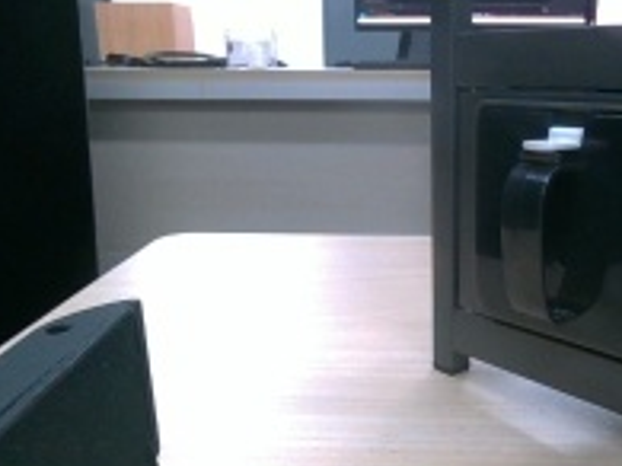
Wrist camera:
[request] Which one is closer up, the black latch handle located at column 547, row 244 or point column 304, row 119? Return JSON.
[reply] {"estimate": "black latch handle located at column 547, row 244"}
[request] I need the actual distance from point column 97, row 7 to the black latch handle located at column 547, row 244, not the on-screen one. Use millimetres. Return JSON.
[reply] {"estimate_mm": 4329}
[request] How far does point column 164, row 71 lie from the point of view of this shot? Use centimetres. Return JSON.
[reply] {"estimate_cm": 165.6}
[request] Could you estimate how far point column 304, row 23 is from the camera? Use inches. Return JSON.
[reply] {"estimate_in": 152.8}
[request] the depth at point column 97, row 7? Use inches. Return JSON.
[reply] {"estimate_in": 162.9}
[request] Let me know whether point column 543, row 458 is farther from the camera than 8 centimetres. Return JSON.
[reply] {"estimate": true}
